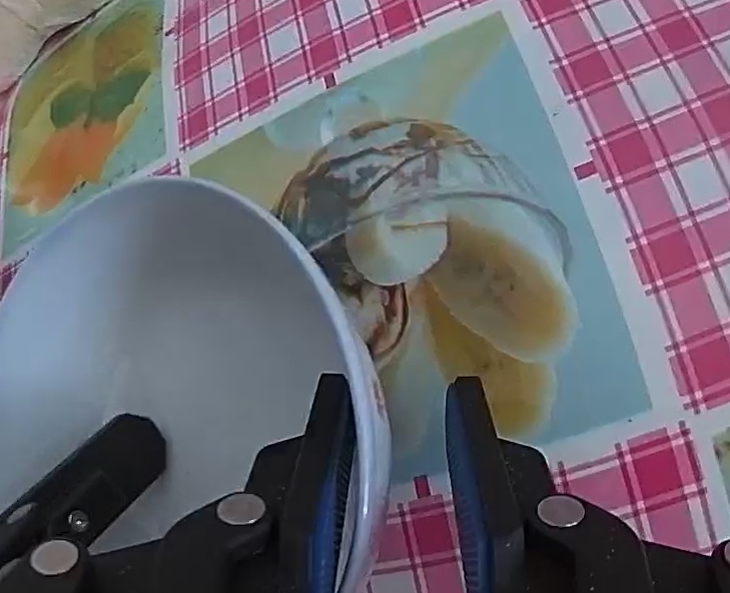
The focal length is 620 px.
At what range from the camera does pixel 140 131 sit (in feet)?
0.710

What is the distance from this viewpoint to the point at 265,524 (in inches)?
3.03

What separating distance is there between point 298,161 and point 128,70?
109 mm

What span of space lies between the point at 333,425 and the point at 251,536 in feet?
0.088

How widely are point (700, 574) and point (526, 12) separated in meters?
0.145

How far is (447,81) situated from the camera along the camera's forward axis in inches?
6.30

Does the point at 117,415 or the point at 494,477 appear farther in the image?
the point at 117,415

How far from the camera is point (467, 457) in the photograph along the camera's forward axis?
95mm

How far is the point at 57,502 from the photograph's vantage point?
10.8 cm

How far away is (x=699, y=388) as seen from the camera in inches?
4.50

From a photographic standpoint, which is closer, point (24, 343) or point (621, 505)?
point (621, 505)

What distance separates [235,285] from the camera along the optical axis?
0.137m

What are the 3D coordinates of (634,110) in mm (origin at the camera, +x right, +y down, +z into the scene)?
(65, -44, 134)

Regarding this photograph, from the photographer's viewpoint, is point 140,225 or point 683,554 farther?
point 140,225

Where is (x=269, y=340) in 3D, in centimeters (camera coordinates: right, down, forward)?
(-2.1, 1.0, 13.7)

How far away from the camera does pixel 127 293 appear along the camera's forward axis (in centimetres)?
14.3

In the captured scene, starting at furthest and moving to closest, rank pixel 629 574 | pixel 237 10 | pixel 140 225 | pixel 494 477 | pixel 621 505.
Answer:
1. pixel 237 10
2. pixel 140 225
3. pixel 621 505
4. pixel 494 477
5. pixel 629 574

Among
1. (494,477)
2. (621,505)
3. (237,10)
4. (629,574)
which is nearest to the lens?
(629,574)

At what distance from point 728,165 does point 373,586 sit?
0.129 m

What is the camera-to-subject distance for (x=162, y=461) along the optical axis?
0.463ft

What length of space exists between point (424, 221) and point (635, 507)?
8.5 cm

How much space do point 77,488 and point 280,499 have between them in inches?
2.26

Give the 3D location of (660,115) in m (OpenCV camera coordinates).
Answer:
(0.071, -0.042, 0.130)
